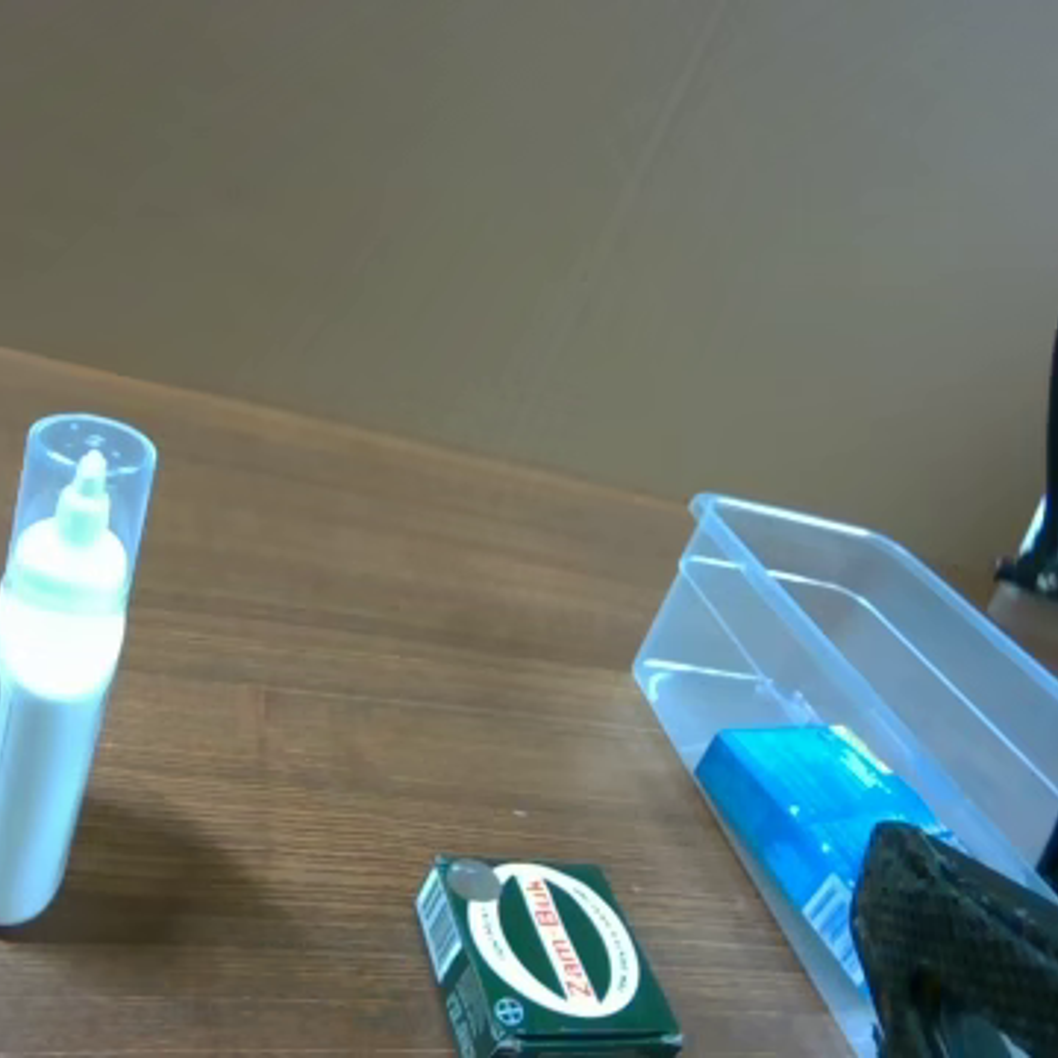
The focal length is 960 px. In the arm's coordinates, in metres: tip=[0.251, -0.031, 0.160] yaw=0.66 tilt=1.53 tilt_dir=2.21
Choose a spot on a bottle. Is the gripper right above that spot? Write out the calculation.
Bottle: pixel (57, 642)
Going straight down, the gripper lands: below the image
Offset right in the image ≈ -0.058 m
Offset up in the image ≈ 0.112 m
Image right, in the arm's axes = (cos(yaw), sin(yaw)) = (cos(0.66), sin(0.66)) = (0.790, 0.613)
Image up, in the arm's axes = (-sin(yaw), cos(yaw)) = (-0.613, 0.790)
Move = offset right × image right + offset up × image up = -0.058 × (0.790, 0.613) + 0.112 × (-0.613, 0.790) = (-0.114, 0.053) m
New position = tip + move = (0.251, -0.031) + (-0.114, 0.053) = (0.137, 0.022) m
Distance to move = √((-0.114)² + 0.053²) = 0.126 m
Lined up (within 0.02 m)? 0.126 ≥ 0.02, so no
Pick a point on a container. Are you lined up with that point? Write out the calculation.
Container: pixel (815, 633)
Going straight down, the gripper lands: below the image
Offset right in the image ≈ 0.199 m
Offset up in the image ≈ 0.240 m
Image right, in the arm's axes = (cos(yaw), sin(yaw)) = (cos(0.66), sin(0.66)) = (0.790, 0.613)
Image up, in the arm's axes = (-sin(yaw), cos(yaw)) = (-0.613, 0.790)
Move = offset right × image right + offset up × image up = 0.199 × (0.790, 0.613) + 0.240 × (-0.613, 0.790) = (0.010, 0.312) m
New position = tip + move = (0.251, -0.031) + (0.010, 0.312) = (0.261, 0.281) m
Distance to move = √(0.010² + 0.312²) = 0.312 m
Lined up (within 0.02 m)? 0.312 ≥ 0.02, so no
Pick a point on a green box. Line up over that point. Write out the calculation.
Green box: pixel (548, 983)
Going straight down, the gripper lands: below the image
Offset right in the image ≈ 0.095 m
Offset up in the image ≈ 0.109 m
Image right, in the arm's axes = (cos(yaw), sin(yaw)) = (cos(0.66), sin(0.66)) = (0.790, 0.613)
Image up, in the arm's axes = (-sin(yaw), cos(yaw)) = (-0.613, 0.790)
Move = offset right × image right + offset up × image up = 0.095 × (0.790, 0.613) + 0.109 × (-0.613, 0.790) = (0.008, 0.144) m
New position = tip + move = (0.251, -0.031) + (0.008, 0.144) = (0.259, 0.113) m
Distance to move = √(0.008² + 0.144²) = 0.144 m
Lined up before moving (within 0.02 m)? 0.144 ≥ 0.02, so no
